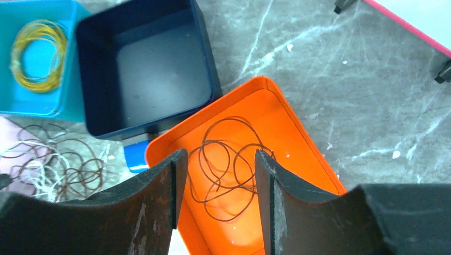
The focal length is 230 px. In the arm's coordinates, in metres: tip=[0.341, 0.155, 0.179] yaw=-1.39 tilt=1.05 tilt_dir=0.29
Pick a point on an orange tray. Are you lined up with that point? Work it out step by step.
Orange tray: pixel (256, 102)
Where the gripper would land if lowered straight down: (250, 161)
Offset right in the image: about 0.010 m
Offset up in the image: about 0.082 m
Image right, in the arm's axes = (cos(yaw), sin(yaw)) = (cos(-1.39), sin(-1.39)) = (0.180, -0.984)
Image up, in the arm's axes = (-sin(yaw), cos(yaw)) = (0.984, 0.180)
Move = offset right * image right + offset up * image up = 0.010 * (0.180, -0.984) + 0.082 * (0.984, 0.180) = (0.082, 0.005) m
Goal = tip + move = (0.341, 0.155) + (0.082, 0.005) = (0.423, 0.160) m
Length of the move = sqrt(0.082^2 + 0.005^2) = 0.082 m
Lined up (within 0.02 m)? 0.082 >= 0.02, so no
